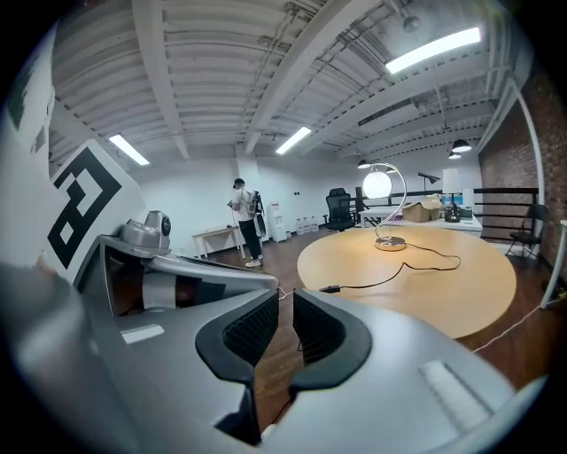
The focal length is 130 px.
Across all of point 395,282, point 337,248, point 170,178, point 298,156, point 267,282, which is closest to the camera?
point 267,282

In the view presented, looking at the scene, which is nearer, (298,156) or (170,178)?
(170,178)

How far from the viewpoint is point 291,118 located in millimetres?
2575

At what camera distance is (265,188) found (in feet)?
12.68

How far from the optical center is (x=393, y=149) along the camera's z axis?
383.9 centimetres

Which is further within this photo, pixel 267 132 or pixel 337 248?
pixel 267 132

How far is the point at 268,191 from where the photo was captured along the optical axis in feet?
12.87

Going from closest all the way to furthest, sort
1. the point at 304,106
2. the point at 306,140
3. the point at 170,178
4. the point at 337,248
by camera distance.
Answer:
the point at 337,248, the point at 304,106, the point at 170,178, the point at 306,140

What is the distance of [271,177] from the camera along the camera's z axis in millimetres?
3928

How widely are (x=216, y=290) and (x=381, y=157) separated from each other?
6461 mm

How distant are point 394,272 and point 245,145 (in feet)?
12.92

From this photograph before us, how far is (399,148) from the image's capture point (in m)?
3.67

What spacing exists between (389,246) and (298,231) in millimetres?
3840

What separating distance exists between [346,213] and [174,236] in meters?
4.15

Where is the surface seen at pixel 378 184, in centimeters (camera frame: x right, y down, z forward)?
(40.3, -17.0, 50.0)

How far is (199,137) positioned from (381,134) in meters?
5.20

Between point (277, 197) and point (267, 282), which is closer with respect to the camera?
point (267, 282)

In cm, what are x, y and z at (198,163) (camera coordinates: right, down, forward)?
(-230.9, -159.8, 299.2)

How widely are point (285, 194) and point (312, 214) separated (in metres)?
1.21

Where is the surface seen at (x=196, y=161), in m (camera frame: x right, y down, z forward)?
(-2.356, -1.644, 2.965)

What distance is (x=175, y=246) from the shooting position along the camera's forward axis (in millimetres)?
2877

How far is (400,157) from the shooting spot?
12.917ft

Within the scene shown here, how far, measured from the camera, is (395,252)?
490 millimetres
